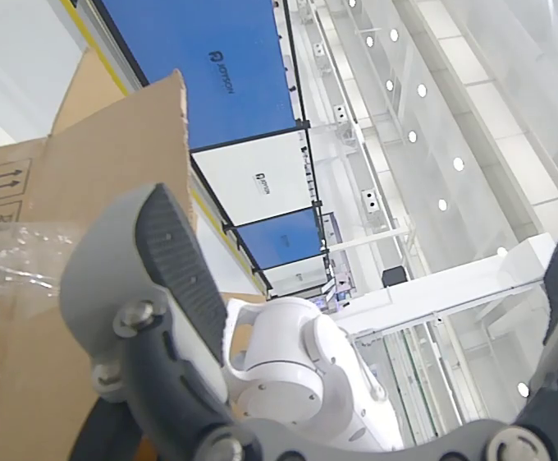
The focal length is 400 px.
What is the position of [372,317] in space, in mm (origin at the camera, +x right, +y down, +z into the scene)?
(1418, 1335, 5958)

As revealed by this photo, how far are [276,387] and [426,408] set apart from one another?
917.1 centimetres

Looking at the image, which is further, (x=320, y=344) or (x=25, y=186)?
(x=320, y=344)

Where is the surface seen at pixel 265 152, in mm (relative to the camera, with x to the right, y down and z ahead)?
(-122, -715, 3663)

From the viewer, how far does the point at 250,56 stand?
274.2 centimetres

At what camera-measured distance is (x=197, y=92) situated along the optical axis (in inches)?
117.59

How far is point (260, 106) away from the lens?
10.391 feet

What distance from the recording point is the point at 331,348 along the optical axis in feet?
1.26

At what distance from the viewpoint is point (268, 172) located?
3925 millimetres

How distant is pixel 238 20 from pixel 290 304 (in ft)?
8.29

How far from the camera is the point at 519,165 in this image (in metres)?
5.88

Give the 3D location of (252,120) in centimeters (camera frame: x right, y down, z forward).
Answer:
(-22.2, -91.2, 331.0)

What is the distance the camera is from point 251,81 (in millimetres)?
2939

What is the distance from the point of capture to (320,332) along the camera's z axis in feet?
1.28

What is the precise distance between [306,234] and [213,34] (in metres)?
3.01

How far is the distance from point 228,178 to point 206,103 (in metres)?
0.96

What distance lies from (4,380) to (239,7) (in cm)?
262.1

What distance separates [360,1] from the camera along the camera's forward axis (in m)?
9.01

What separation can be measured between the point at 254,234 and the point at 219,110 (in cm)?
206.5
